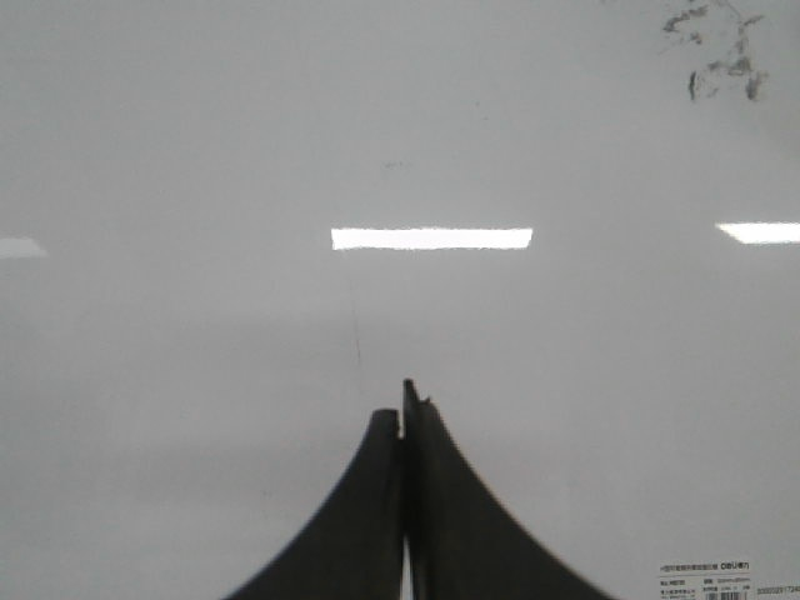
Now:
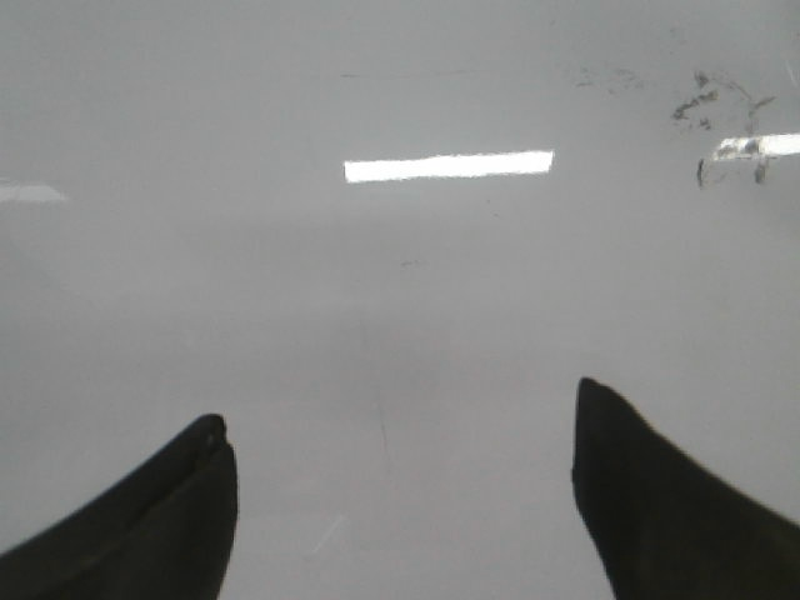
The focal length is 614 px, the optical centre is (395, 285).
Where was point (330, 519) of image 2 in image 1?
[294, 452]
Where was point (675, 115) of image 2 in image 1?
[666, 28]
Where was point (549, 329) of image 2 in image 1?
[538, 244]
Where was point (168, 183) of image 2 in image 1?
[145, 70]
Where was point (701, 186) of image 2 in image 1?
[694, 99]
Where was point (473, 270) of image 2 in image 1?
[459, 177]
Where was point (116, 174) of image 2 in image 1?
[92, 58]
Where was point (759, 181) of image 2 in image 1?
[751, 97]
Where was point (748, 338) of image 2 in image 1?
[745, 263]
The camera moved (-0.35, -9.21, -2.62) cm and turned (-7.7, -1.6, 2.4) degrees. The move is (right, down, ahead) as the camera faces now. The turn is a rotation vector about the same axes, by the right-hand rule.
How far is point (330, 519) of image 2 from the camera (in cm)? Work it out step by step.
Match in image 1: (294, 452)
Lens distortion: small
Without the rotation = (294, 452) rotated by (7.7, 1.6, -2.4) degrees = (319, 369)
Shift in y = 369 − 519 = -150 px
Pixels from centre = 369 − 285 = 84 px
Depth = (focal length × move down − pixels from centre × move ahead) / shift = (614 × (-9.21) − 84 × (-2.62)) / (-150) = (-5654.94 − (-220.08)) / (-150) = -5434.86 / (-150) = 36.2 cm
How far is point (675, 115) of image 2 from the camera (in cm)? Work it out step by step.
Match in image 1: (666, 28)
Lens distortion: small
Without the rotation = (666, 28) rotated by (7.7, 1.6, -2.4) degrees = (693, -93)
Shift in y = -93 − 115 = -208 px
Pixels from centre = -93 − 285 = -378 px
Depth = (focal length × move down − pixels from centre × move ahead) / shift = (614 × (-9.21) − (-378) × (-2.62)) / (-208) = (-5654.94 − 990.36) / (-208) = -6645.3 / (-208) = 31.9 cm
